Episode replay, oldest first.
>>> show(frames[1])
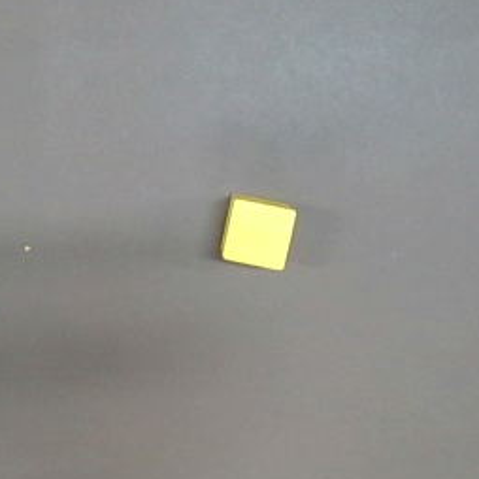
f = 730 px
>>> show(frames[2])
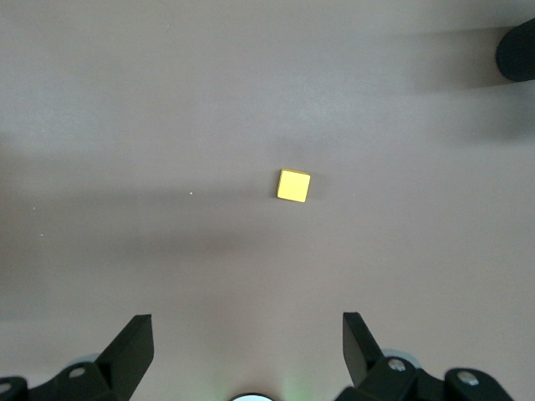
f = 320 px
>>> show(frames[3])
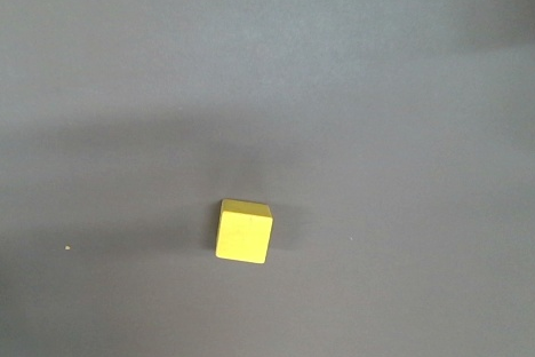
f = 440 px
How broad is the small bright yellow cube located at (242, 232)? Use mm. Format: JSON {"estimate_mm": 52}
